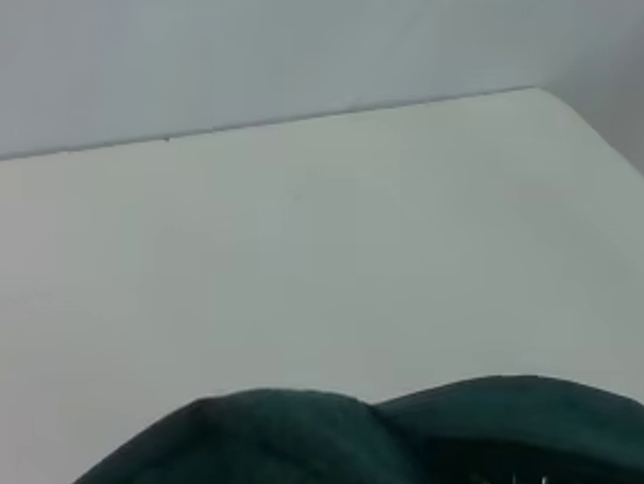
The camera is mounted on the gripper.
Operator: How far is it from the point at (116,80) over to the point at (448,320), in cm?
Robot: around 19.0 centimeters
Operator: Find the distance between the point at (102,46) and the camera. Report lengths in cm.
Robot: around 51.3 centimeters
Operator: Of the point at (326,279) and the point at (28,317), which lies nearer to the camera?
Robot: the point at (28,317)
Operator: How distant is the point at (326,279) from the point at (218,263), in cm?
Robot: around 5.8 centimeters
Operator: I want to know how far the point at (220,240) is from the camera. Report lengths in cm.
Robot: around 57.0 centimeters
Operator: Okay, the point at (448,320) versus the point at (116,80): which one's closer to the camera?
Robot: the point at (116,80)
